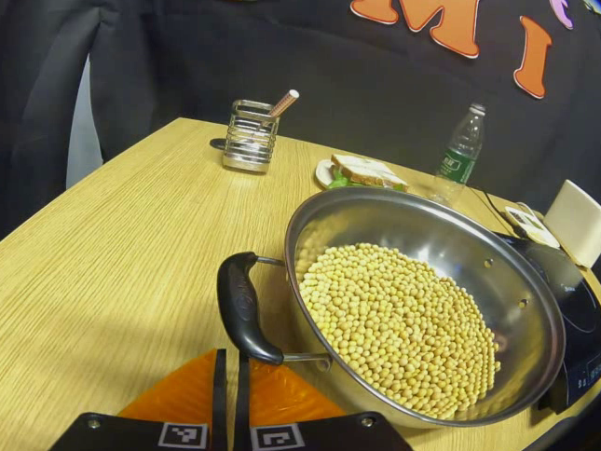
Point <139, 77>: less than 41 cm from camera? Nope.
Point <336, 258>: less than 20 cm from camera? Nope.
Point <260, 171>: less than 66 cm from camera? Yep.
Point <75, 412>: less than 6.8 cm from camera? Nope.
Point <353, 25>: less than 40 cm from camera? Nope.
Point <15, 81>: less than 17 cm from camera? Nope.
